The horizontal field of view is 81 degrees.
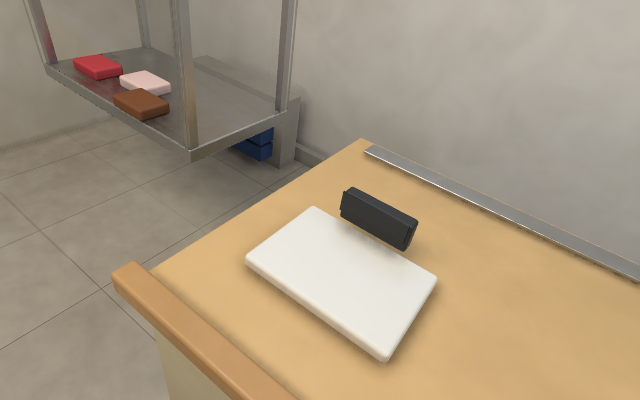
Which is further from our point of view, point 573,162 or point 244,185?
point 244,185

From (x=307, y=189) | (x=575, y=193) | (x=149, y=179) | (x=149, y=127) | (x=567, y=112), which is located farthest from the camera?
(x=149, y=179)

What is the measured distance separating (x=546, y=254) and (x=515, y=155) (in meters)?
1.128

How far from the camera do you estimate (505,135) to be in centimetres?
205.9

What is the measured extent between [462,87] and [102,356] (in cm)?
221.1

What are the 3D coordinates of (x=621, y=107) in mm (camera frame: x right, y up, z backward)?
(1386, 425, -1711)

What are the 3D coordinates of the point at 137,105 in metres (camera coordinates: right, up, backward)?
(-0.675, 0.349, -1.376)

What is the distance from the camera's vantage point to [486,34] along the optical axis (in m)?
1.900

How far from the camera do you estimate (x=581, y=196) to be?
6.461 feet

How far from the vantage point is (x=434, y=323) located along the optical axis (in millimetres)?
859

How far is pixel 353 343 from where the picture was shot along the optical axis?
0.790 metres

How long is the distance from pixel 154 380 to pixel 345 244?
3.707 feet

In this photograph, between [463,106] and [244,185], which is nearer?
[463,106]

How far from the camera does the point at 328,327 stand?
81.2 cm

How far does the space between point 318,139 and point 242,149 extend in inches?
22.99

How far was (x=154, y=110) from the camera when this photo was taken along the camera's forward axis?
1.397m

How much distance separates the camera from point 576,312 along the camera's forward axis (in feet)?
3.104

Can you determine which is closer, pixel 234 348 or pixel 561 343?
pixel 234 348

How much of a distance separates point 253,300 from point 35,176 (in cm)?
234.6

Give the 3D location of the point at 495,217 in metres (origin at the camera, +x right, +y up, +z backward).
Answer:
(0.576, -0.057, -1.221)

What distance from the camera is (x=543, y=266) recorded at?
1.066m

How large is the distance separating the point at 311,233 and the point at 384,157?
0.548 m

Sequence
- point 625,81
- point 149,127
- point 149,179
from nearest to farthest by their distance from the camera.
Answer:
point 149,127 → point 625,81 → point 149,179
